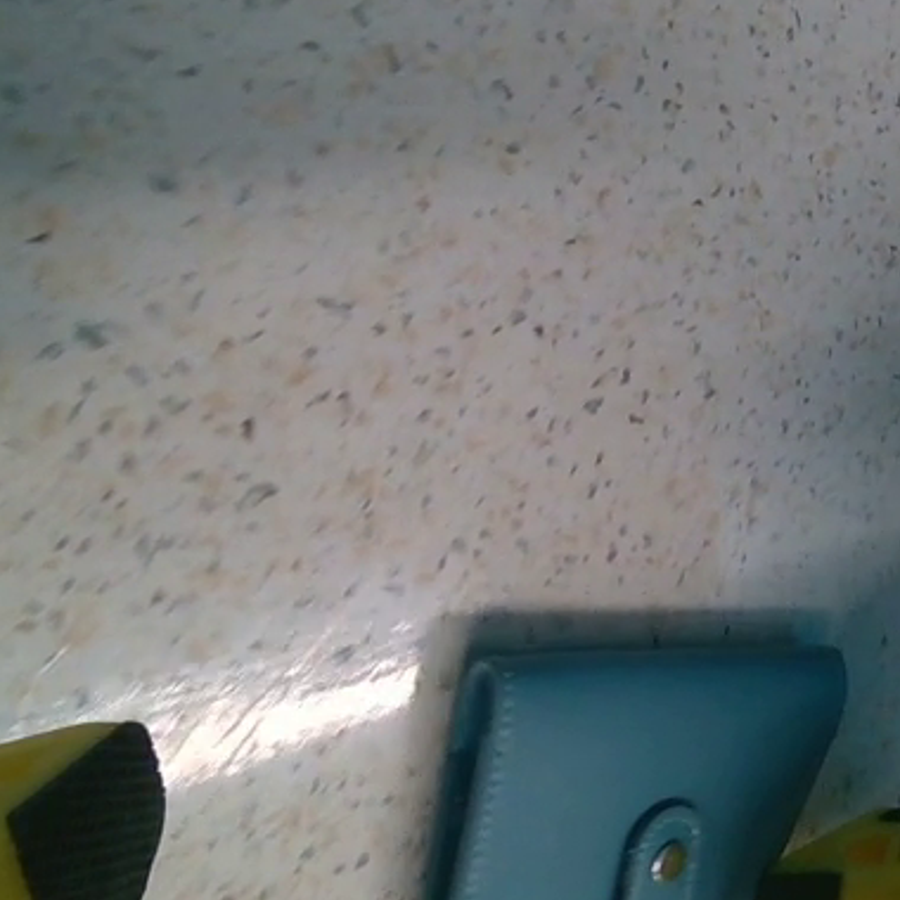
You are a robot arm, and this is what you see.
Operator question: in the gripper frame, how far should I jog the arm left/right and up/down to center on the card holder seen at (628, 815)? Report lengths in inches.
It's 0.8 inches right and 3.7 inches down in the gripper's frame.

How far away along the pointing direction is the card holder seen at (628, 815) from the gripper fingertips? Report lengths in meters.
0.076 meters or so.

